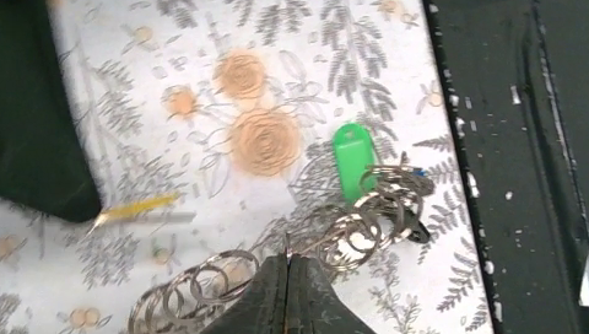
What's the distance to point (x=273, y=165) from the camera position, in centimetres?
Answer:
Close to 30.9 centimetres.
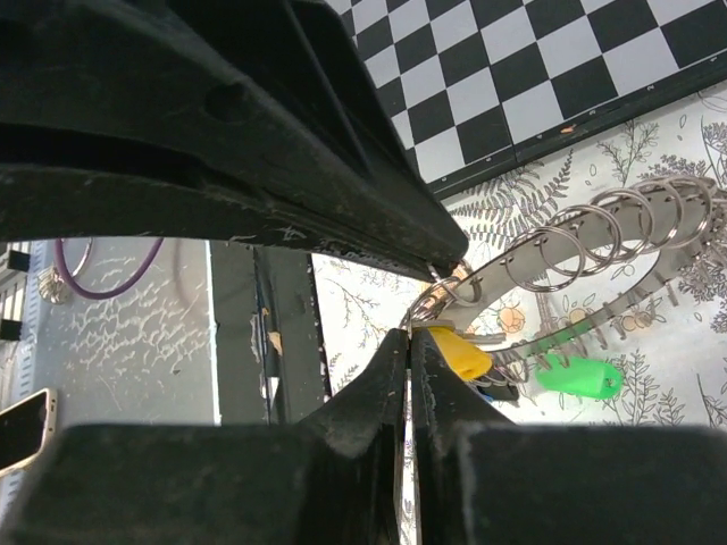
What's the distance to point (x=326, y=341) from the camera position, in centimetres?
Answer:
Close to 40.5 centimetres.
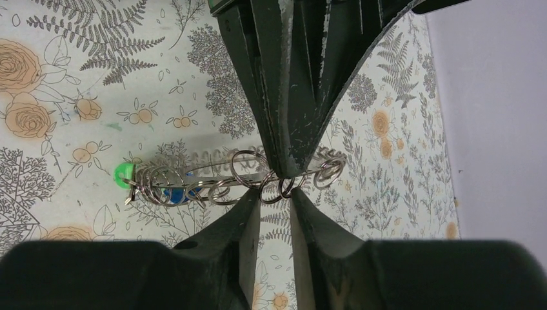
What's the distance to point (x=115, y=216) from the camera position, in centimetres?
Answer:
Close to 24.2 centimetres.
